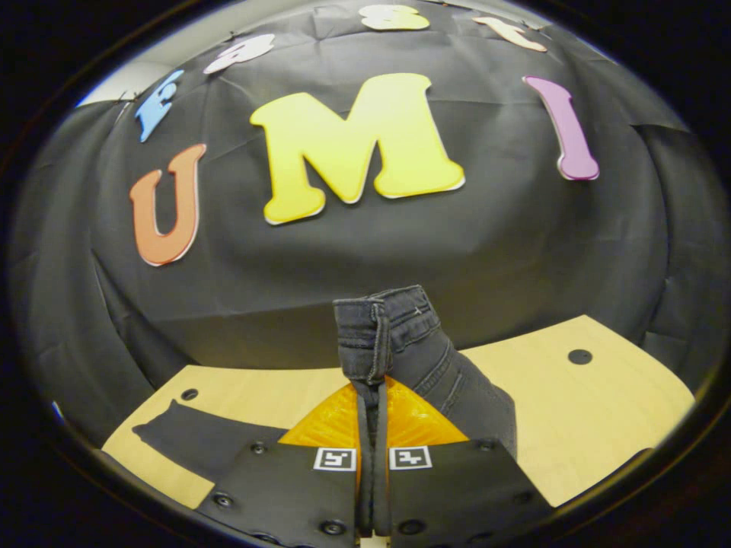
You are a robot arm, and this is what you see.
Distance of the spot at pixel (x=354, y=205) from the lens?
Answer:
0.429 m
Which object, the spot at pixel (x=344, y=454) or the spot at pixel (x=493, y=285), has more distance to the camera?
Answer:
the spot at pixel (x=493, y=285)
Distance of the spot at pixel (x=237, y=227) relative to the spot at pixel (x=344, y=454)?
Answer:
0.503 m
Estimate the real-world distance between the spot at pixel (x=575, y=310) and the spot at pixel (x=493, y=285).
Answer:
0.323 m
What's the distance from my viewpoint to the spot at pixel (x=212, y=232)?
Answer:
0.451 m
